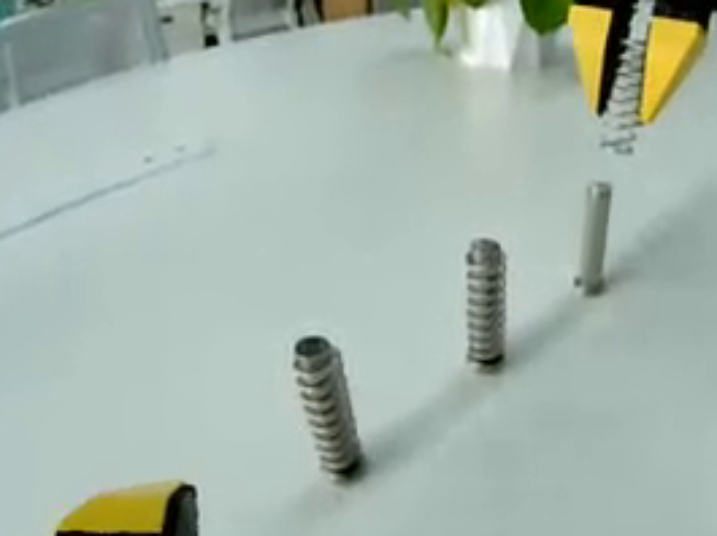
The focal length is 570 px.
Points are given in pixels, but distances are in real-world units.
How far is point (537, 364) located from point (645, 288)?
0.280 ft

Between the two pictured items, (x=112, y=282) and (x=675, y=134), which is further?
(x=675, y=134)

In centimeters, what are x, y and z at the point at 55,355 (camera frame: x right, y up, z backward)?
(-16.8, -4.7, -27.9)

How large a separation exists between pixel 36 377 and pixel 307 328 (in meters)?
0.152

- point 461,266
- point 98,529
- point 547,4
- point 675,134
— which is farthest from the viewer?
point 547,4

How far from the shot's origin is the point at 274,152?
49.9 cm

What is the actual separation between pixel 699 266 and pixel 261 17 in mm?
3230

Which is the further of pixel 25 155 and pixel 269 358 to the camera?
pixel 25 155

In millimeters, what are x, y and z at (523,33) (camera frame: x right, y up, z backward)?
(200, 301, -667)

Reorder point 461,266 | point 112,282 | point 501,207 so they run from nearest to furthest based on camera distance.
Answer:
point 461,266 → point 112,282 → point 501,207

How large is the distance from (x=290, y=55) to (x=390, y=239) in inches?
26.63

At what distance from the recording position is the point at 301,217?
383 millimetres

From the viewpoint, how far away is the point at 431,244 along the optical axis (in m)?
0.334

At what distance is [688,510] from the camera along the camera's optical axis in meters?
0.160

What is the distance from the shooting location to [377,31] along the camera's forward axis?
1.060m

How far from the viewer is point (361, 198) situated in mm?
396

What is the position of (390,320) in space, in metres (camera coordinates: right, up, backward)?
(0.015, -0.025, -0.276)

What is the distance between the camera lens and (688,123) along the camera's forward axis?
49.5 cm

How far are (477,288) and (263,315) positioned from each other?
121 mm

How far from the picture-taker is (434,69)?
730mm

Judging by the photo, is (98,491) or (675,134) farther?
(675,134)

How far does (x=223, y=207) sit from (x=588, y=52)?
27.7 centimetres

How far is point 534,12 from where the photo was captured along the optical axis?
0.595m
